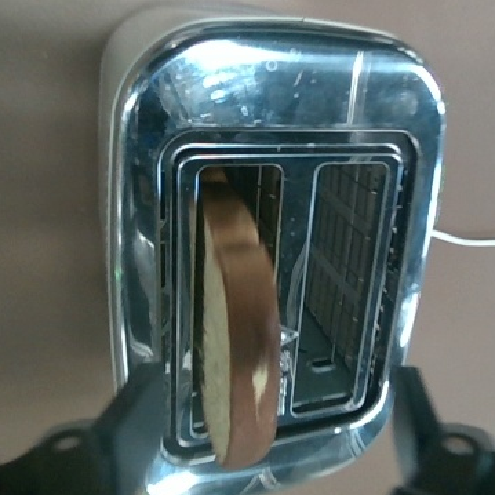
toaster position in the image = x=273, y=104
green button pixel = Not in the image
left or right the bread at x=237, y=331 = Left
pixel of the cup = Cup not found
